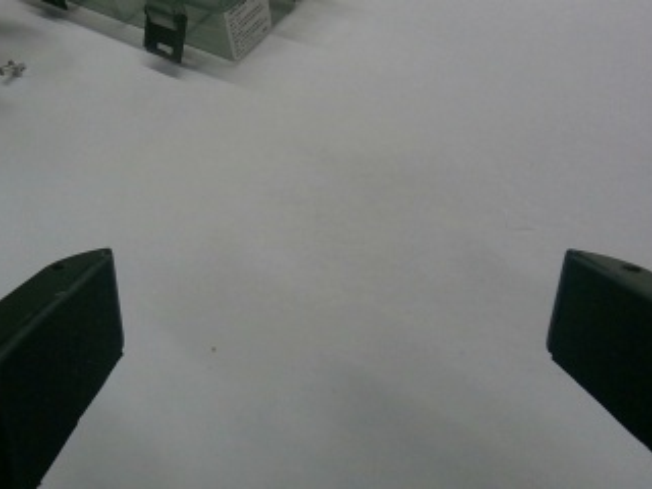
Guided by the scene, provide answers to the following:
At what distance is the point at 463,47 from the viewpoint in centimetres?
24.5

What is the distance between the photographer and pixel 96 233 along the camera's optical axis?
7.68 inches

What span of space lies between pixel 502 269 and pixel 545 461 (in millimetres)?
67

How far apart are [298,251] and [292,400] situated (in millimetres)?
60

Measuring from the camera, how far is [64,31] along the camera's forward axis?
0.276 m

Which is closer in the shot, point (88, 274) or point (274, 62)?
point (88, 274)

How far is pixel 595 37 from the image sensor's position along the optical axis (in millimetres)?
243

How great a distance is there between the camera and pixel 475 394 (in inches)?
6.10

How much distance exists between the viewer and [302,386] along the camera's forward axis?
0.519 feet

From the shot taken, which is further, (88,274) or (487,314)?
(487,314)

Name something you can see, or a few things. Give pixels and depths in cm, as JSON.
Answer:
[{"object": "screw", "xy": [11, 68], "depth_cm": 25.5}]

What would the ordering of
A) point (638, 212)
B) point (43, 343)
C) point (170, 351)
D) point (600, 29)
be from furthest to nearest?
point (600, 29)
point (638, 212)
point (170, 351)
point (43, 343)

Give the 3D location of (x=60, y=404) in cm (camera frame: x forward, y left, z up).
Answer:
(6.6, 4.1, -2.5)

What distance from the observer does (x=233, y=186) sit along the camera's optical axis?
0.671 ft

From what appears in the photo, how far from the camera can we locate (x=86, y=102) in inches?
9.44

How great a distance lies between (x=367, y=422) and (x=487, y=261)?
0.078 meters

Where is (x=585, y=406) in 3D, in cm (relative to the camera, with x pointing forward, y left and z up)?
(15.2, -8.5, -5.3)

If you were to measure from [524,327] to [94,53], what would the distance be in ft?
0.910
